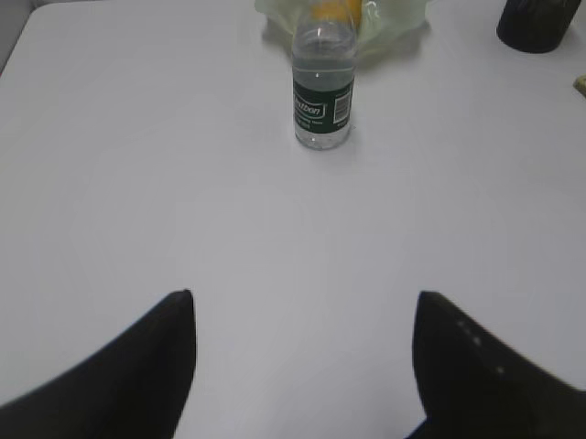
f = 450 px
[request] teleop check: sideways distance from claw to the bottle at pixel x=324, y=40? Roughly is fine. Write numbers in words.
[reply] twenty-two millimetres to the right
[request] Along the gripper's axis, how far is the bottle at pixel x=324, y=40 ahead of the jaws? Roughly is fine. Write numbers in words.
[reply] three hundred three millimetres
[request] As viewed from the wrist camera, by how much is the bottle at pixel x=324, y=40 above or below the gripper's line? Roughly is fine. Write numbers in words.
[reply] sixty-seven millimetres up
